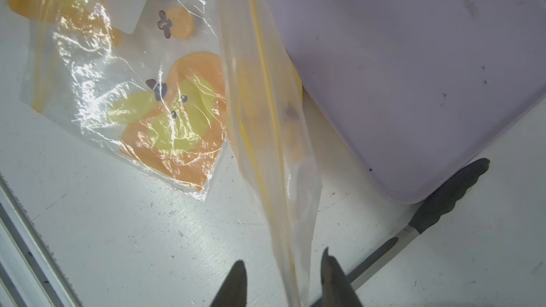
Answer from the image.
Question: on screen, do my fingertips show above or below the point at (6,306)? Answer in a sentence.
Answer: In the shot, the fingertips are above the point at (6,306).

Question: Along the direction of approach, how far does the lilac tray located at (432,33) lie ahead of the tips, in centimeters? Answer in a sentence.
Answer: The gripper's remaining advance to be level with the lilac tray located at (432,33) is 22.2 centimeters.

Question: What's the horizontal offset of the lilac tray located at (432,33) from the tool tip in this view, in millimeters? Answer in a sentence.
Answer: Lining my fingers up with the lilac tray located at (432,33) takes a sideways move of 189 millimeters right.

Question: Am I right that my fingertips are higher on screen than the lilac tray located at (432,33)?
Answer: No.

